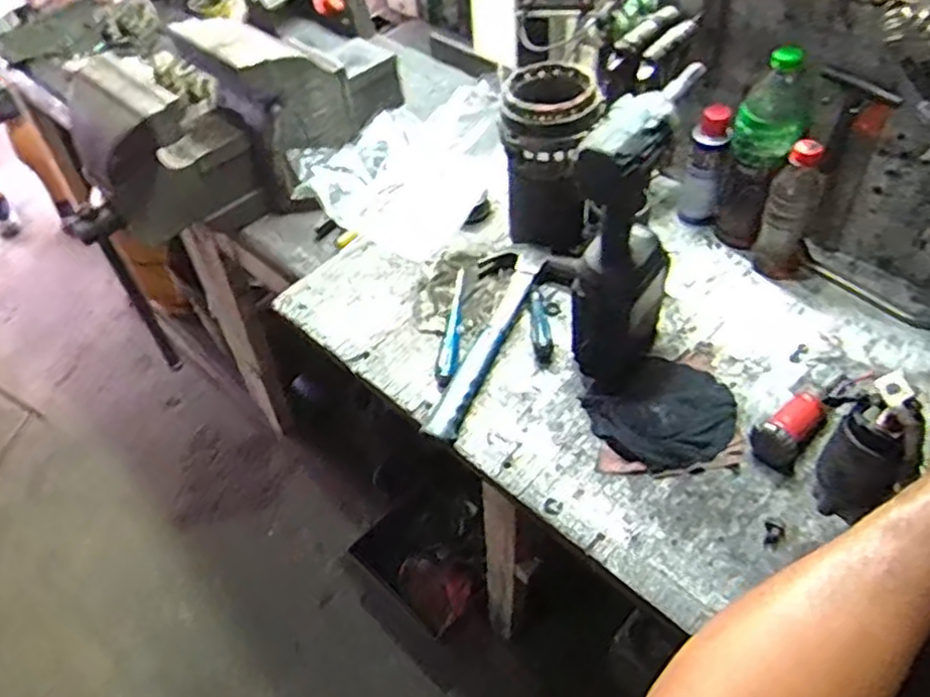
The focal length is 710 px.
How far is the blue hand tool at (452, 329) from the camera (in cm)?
93.1
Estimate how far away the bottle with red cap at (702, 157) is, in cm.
98.6
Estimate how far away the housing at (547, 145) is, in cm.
96.3
